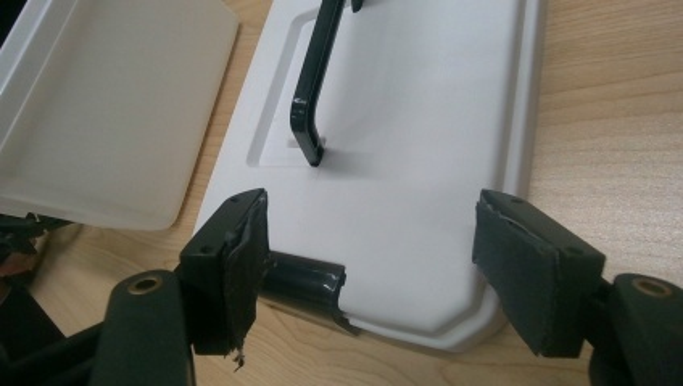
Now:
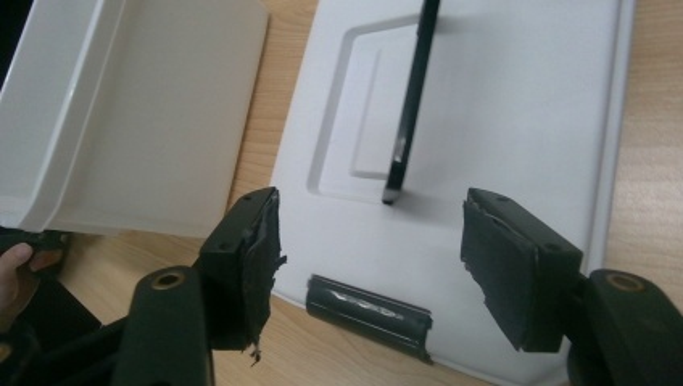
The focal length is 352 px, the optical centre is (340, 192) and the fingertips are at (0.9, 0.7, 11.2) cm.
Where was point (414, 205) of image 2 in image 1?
[337, 162]
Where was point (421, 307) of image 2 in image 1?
[336, 264]
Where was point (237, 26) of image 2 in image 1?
[204, 28]
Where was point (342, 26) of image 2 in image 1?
[291, 14]
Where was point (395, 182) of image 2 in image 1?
[309, 138]
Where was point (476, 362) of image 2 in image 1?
[386, 316]
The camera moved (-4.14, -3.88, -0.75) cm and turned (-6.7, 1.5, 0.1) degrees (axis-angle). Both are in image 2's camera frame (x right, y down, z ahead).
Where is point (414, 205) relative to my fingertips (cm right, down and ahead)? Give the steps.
Same point in image 1: (337, 162)
Lens distortion: small
Corrected for the turn = (337, 162) rotated by (6.7, -1.5, -0.1) degrees = (328, 120)
Disparity in x = 328 - 414 = -86 px
Pixels from centre = 328 - 340 = -12 px
Depth = (focal length * move right - pixels from centre * move ahead) / disparity = (352 * (-4.14) - (-12) * (-0.75)) / (-86) = (-1457.28 - 9) / (-86) = -1466.28 / (-86) = 17.0 cm
Right of the camera = (x - centre x) * depth / focal length = (414 - 340) * 17.0 / 352 = 3.6 cm
Down from the camera = (y - centre y) * depth / focal length = (205 - 192) * 17.0 / 352 = 0.6 cm
From the fingertips = (right, down, depth) - fingertips = (3.6, 0.6, 17.0) - (0.9, 0.7, 11.2) = (2.7, -0.1, 5.8) cm
Would the fingertips close on that exact spot? no
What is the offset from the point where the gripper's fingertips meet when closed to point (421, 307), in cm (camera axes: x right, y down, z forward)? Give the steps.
Same point in image 1: (336, 264)
Lens distortion: small
Corrected for the turn = (336, 264) rotated by (6.7, -1.5, -0.1) degrees = (327, 222)
Disparity in x = 327 - 421 = -94 px
Pixels from centre = 327 - 340 = -13 px
Depth = (focal length * move right - pixels from centre * move ahead) / disparity = (352 * (-4.14) - (-13) * (-0.75)) / (-94) = (-1457.28 - 9.75) / (-94) = -1467.03 / (-94) = 15.6 cm
Right of the camera = (x - centre x) * depth / focal length = (421 - 340) * 15.6 / 352 = 3.6 cm
Down from the camera = (y - centre y) * depth / focal length = (307 - 192) * 15.6 / 352 = 5.1 cm
From the fingertips = (right, down, depth) - fingertips = (3.6, 5.1, 15.6) - (0.9, 0.7, 11.2) = (2.7, 4.4, 4.4) cm
Would the fingertips close on that exact spot? no
